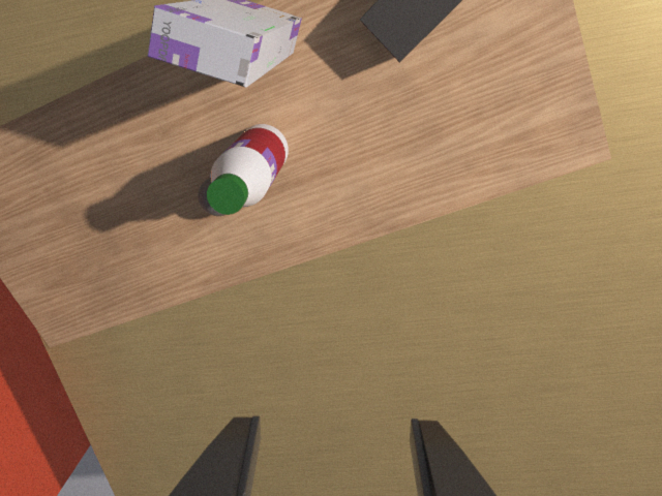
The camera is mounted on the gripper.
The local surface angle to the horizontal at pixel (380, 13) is 0 degrees.
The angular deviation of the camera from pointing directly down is 26 degrees.
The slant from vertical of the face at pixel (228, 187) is 90 degrees.
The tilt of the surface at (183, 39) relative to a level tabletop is 0 degrees.
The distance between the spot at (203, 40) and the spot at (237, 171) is 0.122 m.
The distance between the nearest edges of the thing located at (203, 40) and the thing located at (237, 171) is 0.072 m.
